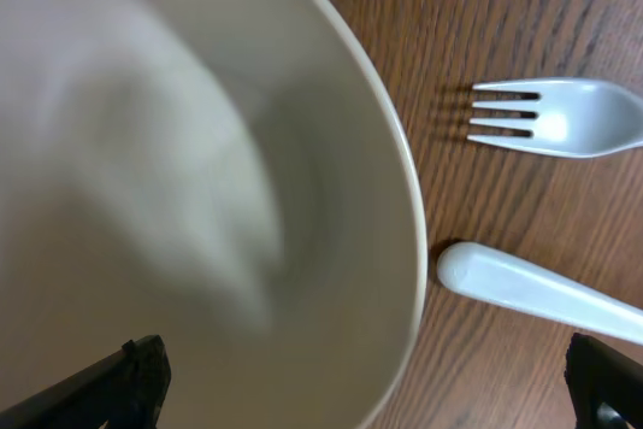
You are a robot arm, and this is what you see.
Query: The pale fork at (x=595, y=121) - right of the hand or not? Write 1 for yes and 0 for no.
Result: 1
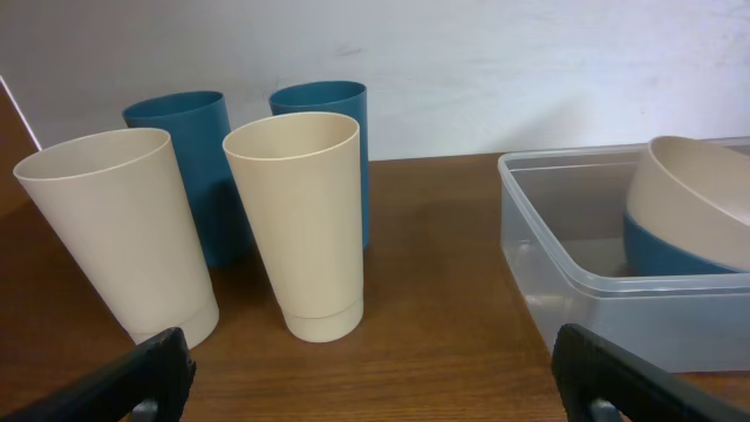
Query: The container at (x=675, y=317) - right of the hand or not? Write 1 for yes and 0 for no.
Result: 1
